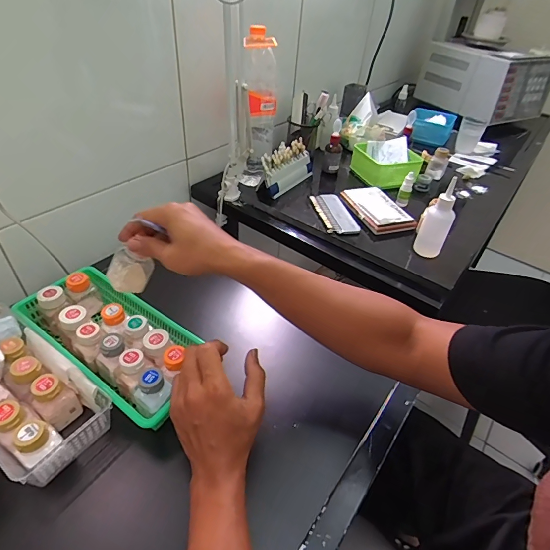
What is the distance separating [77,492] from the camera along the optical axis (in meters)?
0.422

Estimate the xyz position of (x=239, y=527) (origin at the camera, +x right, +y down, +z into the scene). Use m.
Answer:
(-0.034, 0.240, 0.345)

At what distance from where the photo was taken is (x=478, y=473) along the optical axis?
57.8cm

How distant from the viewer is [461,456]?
0.617 meters

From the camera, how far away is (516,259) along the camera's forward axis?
2.254 m

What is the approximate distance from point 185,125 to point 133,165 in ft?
1.310

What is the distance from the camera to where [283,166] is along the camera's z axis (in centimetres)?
82.9

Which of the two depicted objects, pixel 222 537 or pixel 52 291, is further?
pixel 52 291

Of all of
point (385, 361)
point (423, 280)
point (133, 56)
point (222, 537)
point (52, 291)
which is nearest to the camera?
point (222, 537)

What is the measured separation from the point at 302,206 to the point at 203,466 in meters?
0.860

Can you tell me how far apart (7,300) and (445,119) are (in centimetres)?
128.7

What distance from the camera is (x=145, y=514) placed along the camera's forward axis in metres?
0.725

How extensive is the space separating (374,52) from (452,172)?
68.9cm

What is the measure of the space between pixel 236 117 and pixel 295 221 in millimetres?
246

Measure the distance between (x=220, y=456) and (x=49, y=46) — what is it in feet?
3.620

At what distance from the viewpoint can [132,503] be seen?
0.722 metres

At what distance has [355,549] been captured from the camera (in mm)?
949

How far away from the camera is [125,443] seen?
46.4 cm

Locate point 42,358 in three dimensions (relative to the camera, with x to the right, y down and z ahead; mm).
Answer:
(-293, 106, 459)

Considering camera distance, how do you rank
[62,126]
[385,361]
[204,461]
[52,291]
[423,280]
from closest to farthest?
[204,461] → [385,361] → [52,291] → [423,280] → [62,126]

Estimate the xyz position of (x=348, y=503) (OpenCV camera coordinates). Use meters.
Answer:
(0.085, 0.264, 0.420)

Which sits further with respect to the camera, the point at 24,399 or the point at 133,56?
the point at 133,56
